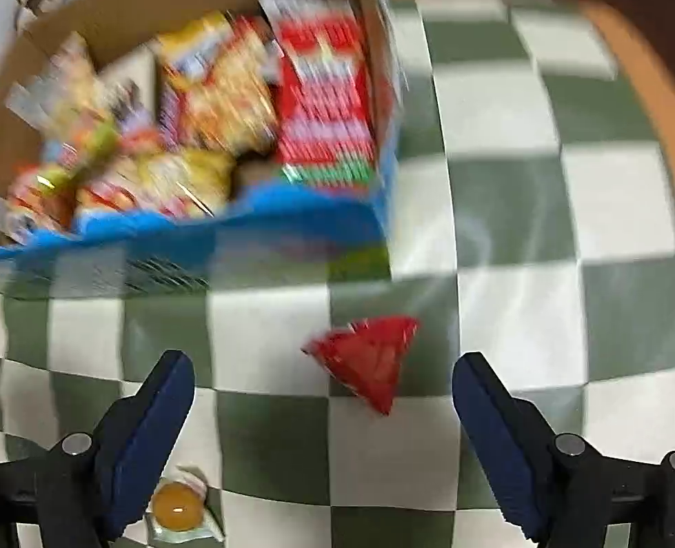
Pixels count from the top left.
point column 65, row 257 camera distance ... 21.9 cm
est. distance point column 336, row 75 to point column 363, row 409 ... 23.1 cm
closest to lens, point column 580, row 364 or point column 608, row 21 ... Point column 580, row 364
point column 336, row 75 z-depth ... 28.1 cm
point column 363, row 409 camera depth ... 27.3 cm
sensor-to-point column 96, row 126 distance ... 31.1 cm
